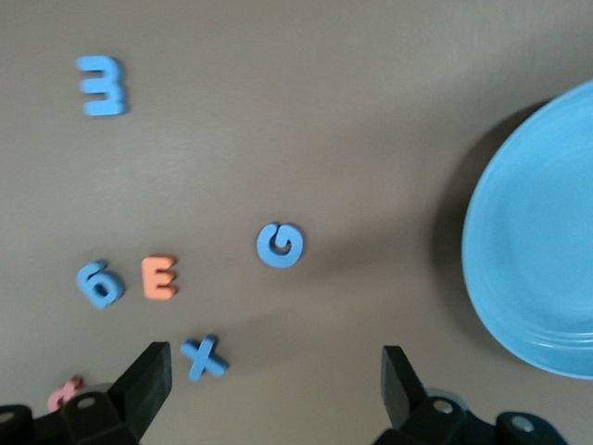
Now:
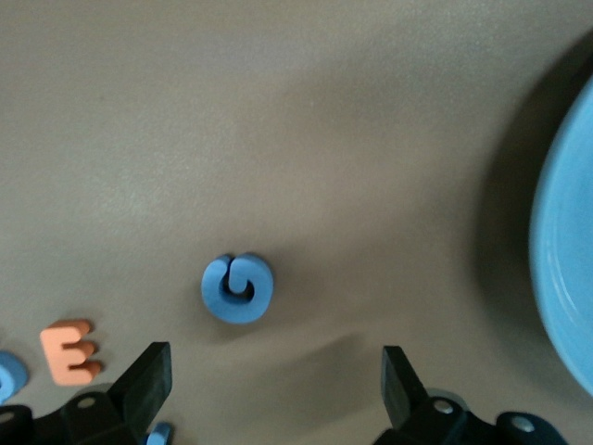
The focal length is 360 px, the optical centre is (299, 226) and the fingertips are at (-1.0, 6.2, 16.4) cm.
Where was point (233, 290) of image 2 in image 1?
[277, 245]
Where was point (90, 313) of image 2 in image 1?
[176, 251]
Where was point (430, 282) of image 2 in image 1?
[402, 256]
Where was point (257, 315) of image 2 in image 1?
[290, 263]
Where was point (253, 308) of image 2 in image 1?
[288, 258]
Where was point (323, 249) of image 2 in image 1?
[339, 226]
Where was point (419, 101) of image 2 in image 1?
[408, 142]
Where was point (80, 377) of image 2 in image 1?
[162, 294]
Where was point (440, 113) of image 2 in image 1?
[419, 152]
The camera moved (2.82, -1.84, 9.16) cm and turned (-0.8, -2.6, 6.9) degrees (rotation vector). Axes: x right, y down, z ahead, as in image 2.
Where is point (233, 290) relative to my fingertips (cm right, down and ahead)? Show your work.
Match in image 1: (277, 245)
Lens distortion: small
With the camera's turn undone = (277, 245) rotated by (0.8, 2.6, -6.9) degrees = (295, 241)
Disparity in x = 295 - 233 = 62 px
Pixels from centre = 295 - 299 = -4 px
Depth = (focal length · move right - pixels from centre · move ahead) / disparity = (360 · 2.82 - (-4) · 9.16) / 62 = (1015.2 - (-36.64)) / 62 = 1051.84 / 62 = 17.0 cm
Right of the camera = (x - centre x) · depth / focal length = (233 - 299) · 17.0 / 360 = -3.1 cm
Down from the camera = (y - centre y) · depth / focal length = (290 - 226) · 17.0 / 360 = 3.0 cm
Offset = (right, down, depth) - fingertips = (-3.1, 3.0, 17.0) - (-1.0, 6.2, 16.4) = (-2.1, -3.2, 0.6) cm
Is that point where the fingertips would close? no
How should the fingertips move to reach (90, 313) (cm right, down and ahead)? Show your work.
Match in image 1: (176, 251)
Lens distortion: small
With the camera's turn undone = (176, 251) rotated by (0.8, 2.6, -6.9) degrees = (198, 259)
Disparity in x = 198 - 90 = 108 px
Pixels from centre = 198 - 299 = -101 px
Depth = (focal length · move right - pixels from centre · move ahead) / disparity = (360 · 2.82 - (-101) · 9.16) / 108 = (1015.2 - (-925.16)) / 108 = 1940.36 / 108 = 18.0 cm
Right of the camera ≈ -10.6 cm
Down from the camera ≈ 4.4 cm
Offset = (right, down, depth) - fingertips = (-10.6, 4.4, 18.0) - (-1.0, 6.2, 16.4) = (-9.6, -1.8, 1.6) cm
Is that point where the fingertips would close? no
